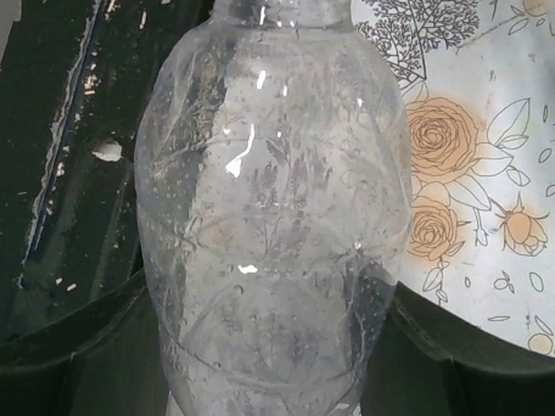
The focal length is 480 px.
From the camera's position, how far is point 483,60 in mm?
218

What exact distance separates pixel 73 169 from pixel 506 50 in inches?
8.95

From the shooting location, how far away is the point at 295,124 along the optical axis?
7.7 cm

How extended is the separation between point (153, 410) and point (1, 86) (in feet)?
0.800

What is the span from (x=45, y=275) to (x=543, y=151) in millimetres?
253

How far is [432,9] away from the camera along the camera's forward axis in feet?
0.742

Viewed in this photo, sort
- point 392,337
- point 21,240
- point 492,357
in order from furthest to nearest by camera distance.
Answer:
point 21,240 > point 392,337 > point 492,357

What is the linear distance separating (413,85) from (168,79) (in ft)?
0.540

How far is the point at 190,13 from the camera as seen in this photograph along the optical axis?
26.1 cm

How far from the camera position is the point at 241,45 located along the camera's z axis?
0.258 feet

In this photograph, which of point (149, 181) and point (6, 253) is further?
point (6, 253)

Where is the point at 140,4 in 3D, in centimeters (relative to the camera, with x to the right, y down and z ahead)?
(-7.8, -11.6, 26.7)

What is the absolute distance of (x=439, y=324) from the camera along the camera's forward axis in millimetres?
89

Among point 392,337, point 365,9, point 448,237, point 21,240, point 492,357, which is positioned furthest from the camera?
point 21,240

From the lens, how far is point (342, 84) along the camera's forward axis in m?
0.080

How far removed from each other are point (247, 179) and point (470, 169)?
6.42 inches

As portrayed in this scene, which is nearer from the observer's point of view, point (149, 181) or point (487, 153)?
point (149, 181)

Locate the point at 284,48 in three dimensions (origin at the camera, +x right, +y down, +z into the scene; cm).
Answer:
(0.1, -2.6, 7.8)

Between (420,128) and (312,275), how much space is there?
160 millimetres

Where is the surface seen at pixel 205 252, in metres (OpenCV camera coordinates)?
(-0.012, 0.007, 0.081)

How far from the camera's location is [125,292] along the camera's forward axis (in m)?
0.106

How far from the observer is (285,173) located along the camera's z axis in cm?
7.7

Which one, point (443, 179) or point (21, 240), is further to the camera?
point (21, 240)
